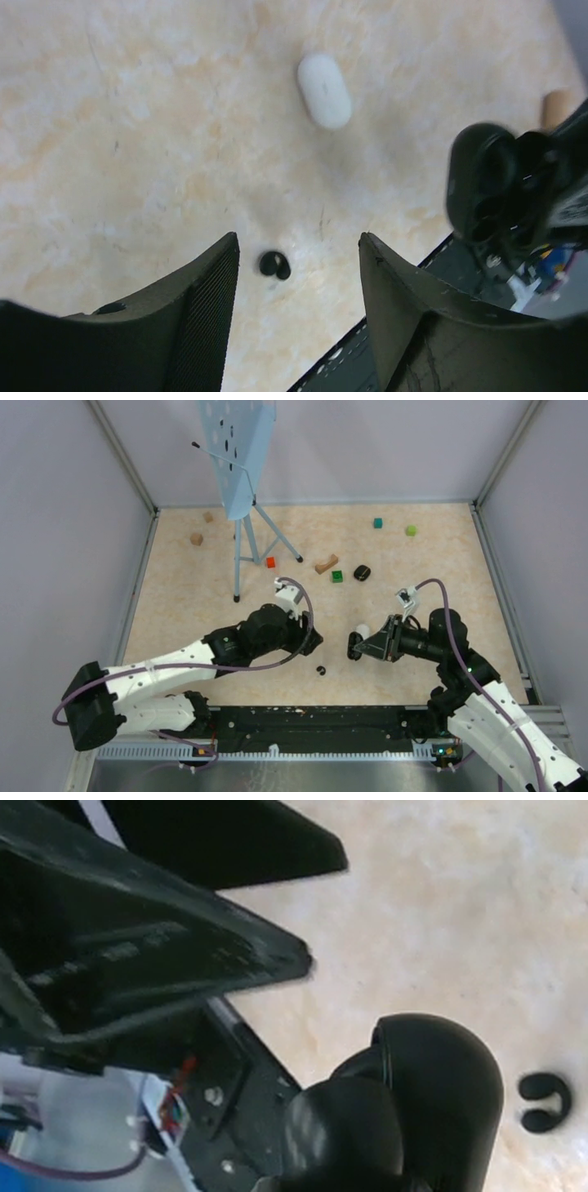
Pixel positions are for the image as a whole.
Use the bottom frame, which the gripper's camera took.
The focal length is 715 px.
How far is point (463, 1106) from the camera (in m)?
0.133
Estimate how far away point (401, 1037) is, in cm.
13.4
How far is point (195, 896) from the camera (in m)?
0.189
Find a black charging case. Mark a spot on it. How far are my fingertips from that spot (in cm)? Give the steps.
Where the fingertips would meet: at (349, 1190), depth ≈ 14.9 cm
Black charging case: at (414, 1123), depth ≈ 13.3 cm
Ahead = object depth − fingertip depth = 13.3 − 14.9 = -1.6 cm
Right of the fingertips ≈ 1.3 cm
Down from the fingertips ≈ -1.5 cm
Straight-line distance = √(ahead² + right² + down²) = √((-1.6)² + 1.3² + (-1.5)²) = 2.5 cm
